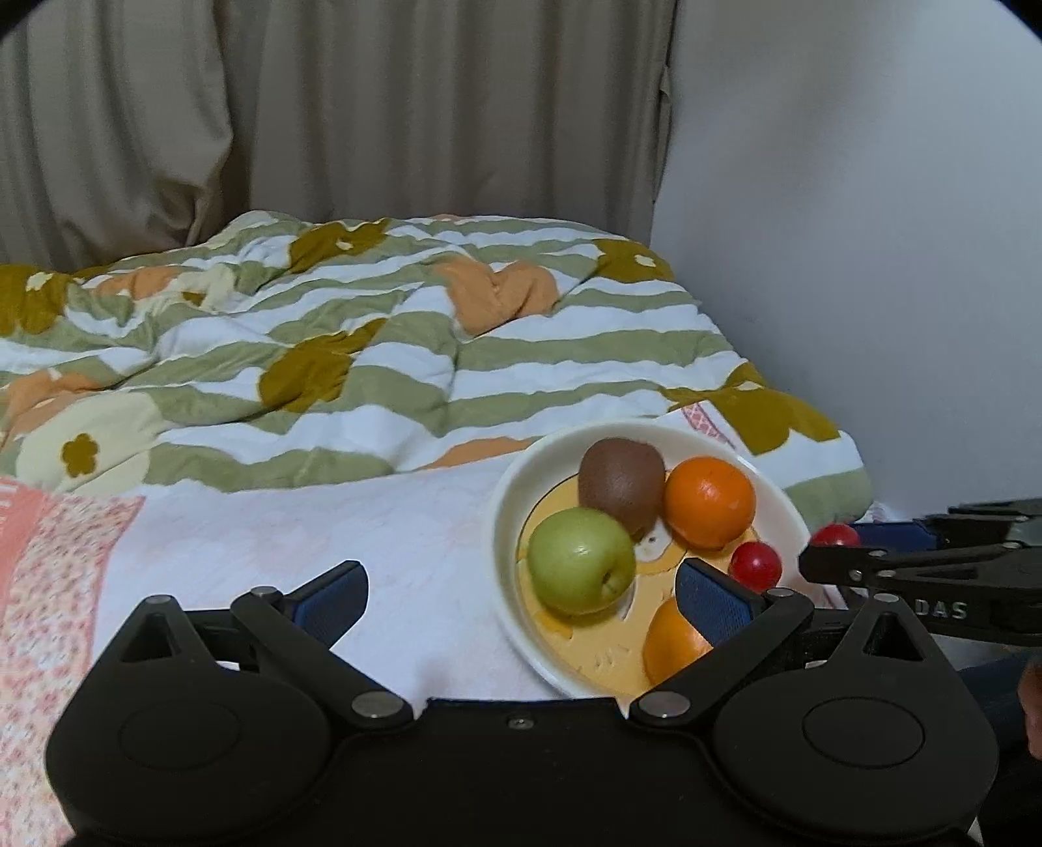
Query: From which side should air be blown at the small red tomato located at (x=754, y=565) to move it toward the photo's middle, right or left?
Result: right
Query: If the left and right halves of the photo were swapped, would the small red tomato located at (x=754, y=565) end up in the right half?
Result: no
